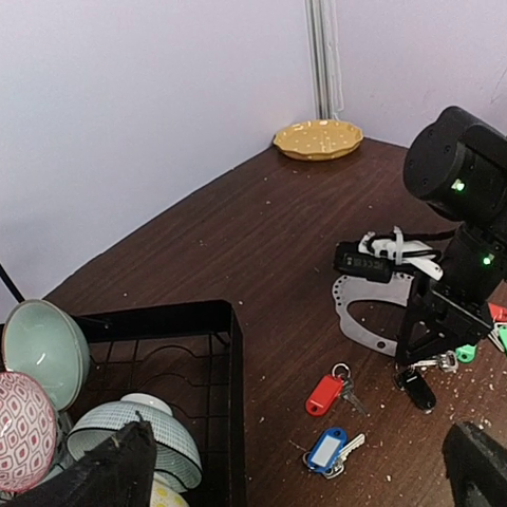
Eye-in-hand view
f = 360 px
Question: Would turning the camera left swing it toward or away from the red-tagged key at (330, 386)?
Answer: away from

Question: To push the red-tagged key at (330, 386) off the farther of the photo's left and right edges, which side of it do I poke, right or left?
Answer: right

